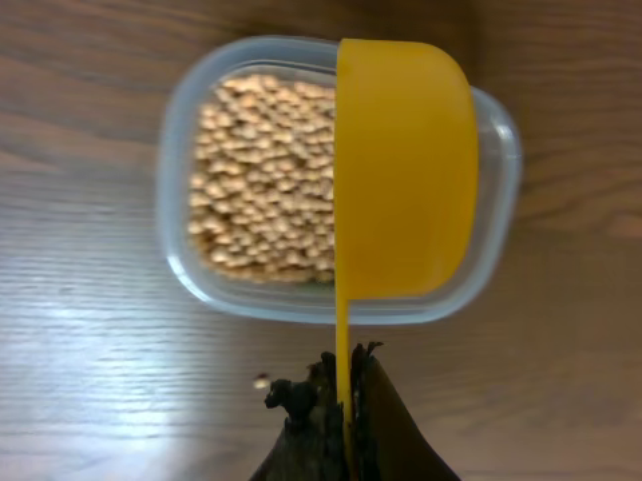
spatial distance pixel (23, 290) to pixel (248, 404) (cm) = 14.9
depth at pixel (626, 321) (cm) = 35.8
pixel (452, 378) depth beyond pixel (88, 279) (cm) = 8.7
nearer of pixel (248, 404) and pixel (415, 130) = pixel (415, 130)
est. distance pixel (452, 378) to pixel (626, 321) (cm) = 16.6
distance from pixel (415, 130) to pixel (88, 279) (cm) = 21.9
